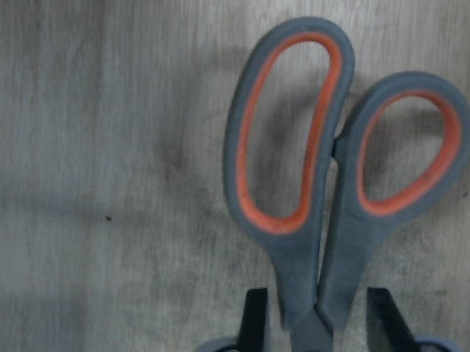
Query: how far from the handle located at (291, 238) are the gripper tips right now
[millimetres]
Result: 33
Query: how far from the scissors located at (314, 305) are the gripper tips right now
[millimetres]
Result: 5
